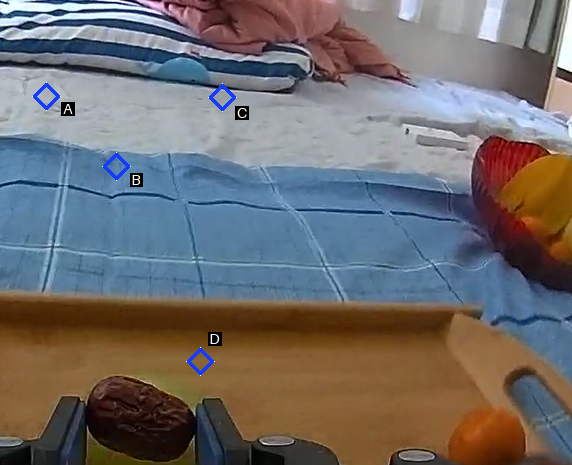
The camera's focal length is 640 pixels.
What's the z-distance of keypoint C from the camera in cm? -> 104.4 cm
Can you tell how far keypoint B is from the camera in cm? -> 60.8 cm
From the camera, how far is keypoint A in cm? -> 87.8 cm
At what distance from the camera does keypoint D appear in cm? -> 36.0 cm
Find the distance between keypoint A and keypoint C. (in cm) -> 29.5 cm
